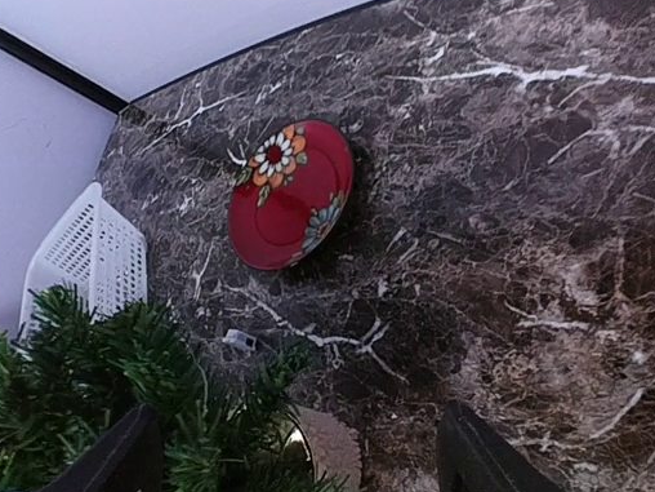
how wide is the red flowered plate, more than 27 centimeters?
No.

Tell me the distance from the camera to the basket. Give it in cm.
49.5 centimeters.

